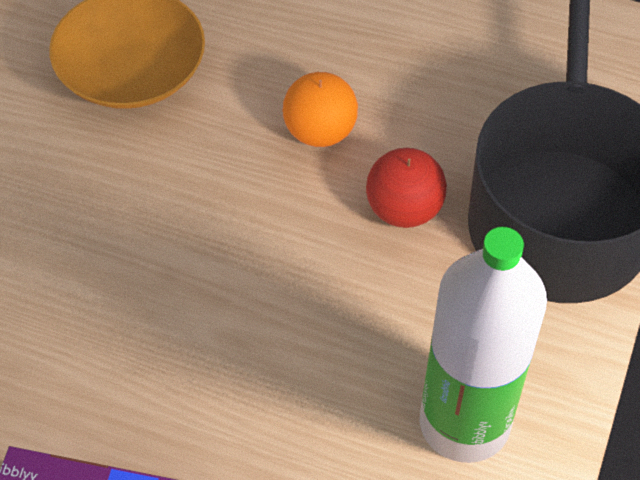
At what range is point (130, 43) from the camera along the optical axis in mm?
1548

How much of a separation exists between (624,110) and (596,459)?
36.1cm

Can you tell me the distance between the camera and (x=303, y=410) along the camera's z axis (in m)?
1.297

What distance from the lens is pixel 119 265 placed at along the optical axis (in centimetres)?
138.7

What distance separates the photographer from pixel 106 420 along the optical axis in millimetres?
1290

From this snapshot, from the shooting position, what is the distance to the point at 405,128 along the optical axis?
1487 mm

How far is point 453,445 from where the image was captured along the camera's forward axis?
1243 mm

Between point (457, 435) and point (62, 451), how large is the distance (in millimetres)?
373

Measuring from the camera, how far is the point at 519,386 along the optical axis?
1.170 metres

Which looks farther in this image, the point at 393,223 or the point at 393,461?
the point at 393,223

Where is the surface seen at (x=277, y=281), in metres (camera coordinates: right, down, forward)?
(-0.044, 0.043, 1.377)

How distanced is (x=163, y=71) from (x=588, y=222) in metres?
0.505

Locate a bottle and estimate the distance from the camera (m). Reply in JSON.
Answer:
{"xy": [481, 349], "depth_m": 1.085}

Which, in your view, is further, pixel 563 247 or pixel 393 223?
pixel 393 223

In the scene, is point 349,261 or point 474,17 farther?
point 474,17

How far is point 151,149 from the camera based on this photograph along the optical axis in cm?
146.9

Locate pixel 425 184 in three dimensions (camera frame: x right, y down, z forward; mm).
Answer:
(107, -56, 1358)

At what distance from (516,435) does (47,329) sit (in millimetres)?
475
